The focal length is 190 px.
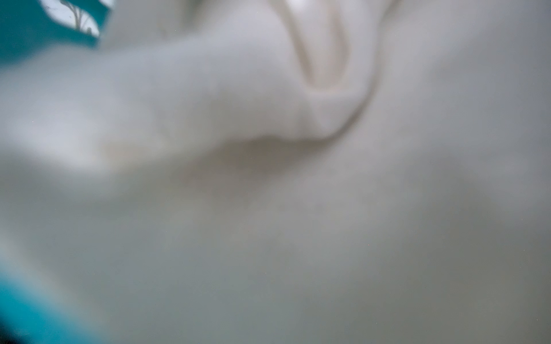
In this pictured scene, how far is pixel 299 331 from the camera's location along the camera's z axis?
0.334 ft
